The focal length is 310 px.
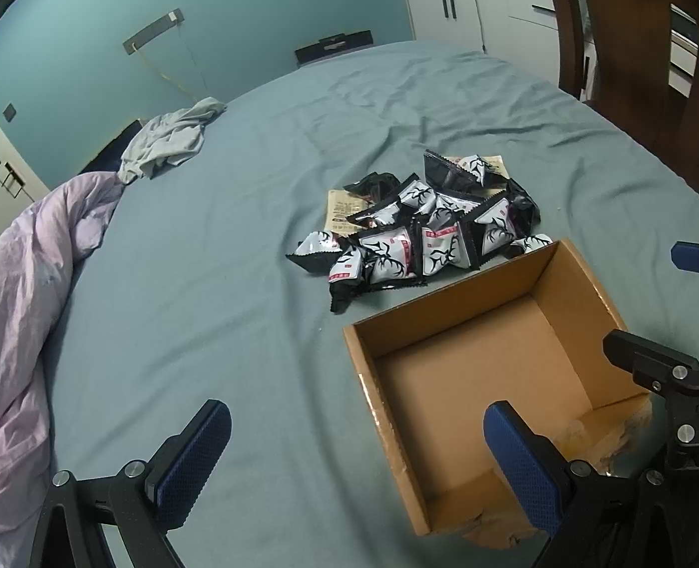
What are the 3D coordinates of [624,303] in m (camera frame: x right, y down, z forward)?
(0.267, 0.011, 0.211)

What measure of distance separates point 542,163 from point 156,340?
0.534 meters

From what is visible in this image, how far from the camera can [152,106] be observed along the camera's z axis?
122.9 cm

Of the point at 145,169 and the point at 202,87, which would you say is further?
the point at 202,87

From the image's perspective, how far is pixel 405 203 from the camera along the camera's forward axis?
30.0cm

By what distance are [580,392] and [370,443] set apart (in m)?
0.180

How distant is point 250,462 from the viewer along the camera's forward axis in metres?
0.219

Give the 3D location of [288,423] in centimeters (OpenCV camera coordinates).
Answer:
(-5.1, 11.3, 23.2)

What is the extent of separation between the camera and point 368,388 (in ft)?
0.530

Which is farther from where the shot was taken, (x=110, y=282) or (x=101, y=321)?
(x=110, y=282)

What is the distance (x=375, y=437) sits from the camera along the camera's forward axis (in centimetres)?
21.3

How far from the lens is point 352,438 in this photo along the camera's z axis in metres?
0.216

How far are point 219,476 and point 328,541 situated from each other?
11.1cm

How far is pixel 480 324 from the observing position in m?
0.243

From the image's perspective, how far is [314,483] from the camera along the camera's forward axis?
201mm

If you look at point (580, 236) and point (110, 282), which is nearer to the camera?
point (580, 236)

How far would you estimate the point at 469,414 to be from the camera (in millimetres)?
207

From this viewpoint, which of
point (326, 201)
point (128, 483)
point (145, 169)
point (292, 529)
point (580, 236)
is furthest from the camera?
point (145, 169)

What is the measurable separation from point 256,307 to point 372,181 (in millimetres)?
186

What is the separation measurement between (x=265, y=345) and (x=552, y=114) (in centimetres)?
56.3

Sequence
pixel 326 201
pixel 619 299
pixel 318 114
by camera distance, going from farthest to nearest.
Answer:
1. pixel 318 114
2. pixel 326 201
3. pixel 619 299

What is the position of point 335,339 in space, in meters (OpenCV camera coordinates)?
(-0.012, 0.048, 0.265)

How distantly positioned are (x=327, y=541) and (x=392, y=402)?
125 mm
